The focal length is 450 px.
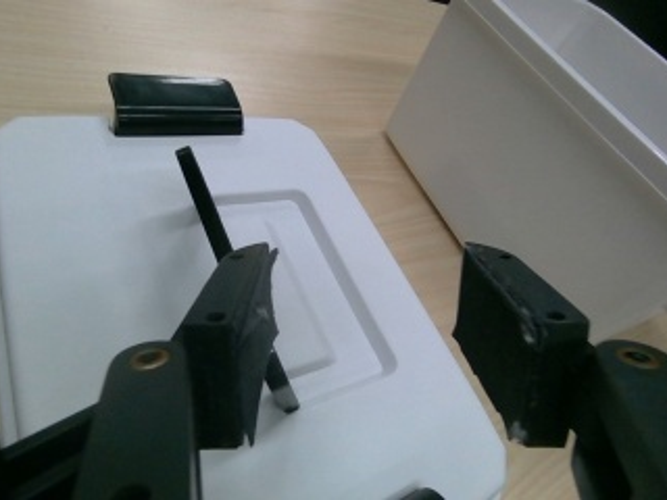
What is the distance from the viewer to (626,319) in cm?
23.6

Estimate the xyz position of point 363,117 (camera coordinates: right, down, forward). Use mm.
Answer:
(25, -110, 375)

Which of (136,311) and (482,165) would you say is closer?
(136,311)

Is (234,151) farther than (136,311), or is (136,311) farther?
(234,151)

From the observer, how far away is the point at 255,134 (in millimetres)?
262

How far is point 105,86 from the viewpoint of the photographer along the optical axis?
0.28 meters

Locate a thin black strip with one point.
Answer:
[209, 213]

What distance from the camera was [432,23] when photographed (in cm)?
57.9

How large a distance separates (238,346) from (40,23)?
0.33m

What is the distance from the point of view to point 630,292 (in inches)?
8.99

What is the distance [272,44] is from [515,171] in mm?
242

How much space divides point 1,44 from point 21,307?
20.1 centimetres

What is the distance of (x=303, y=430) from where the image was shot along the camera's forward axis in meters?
0.17

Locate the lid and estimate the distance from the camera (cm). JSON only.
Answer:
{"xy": [90, 259], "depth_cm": 17.7}

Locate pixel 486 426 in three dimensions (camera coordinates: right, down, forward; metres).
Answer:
(0.066, 0.076, 0.195)

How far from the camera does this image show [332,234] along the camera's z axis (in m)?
0.24

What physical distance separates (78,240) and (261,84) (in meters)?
0.21

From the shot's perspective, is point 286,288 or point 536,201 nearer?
point 286,288

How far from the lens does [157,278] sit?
0.601 feet
